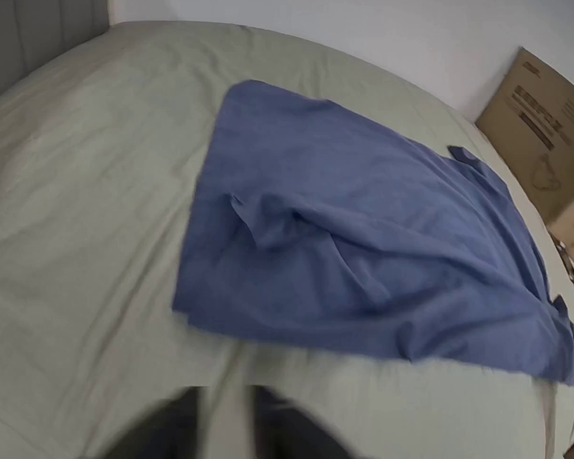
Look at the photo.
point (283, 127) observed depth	13 inches
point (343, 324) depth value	7 inches
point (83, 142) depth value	9 inches
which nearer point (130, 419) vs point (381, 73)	Point (130, 419)
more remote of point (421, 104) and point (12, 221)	Point (421, 104)
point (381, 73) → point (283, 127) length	28 inches
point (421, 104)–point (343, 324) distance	31 inches
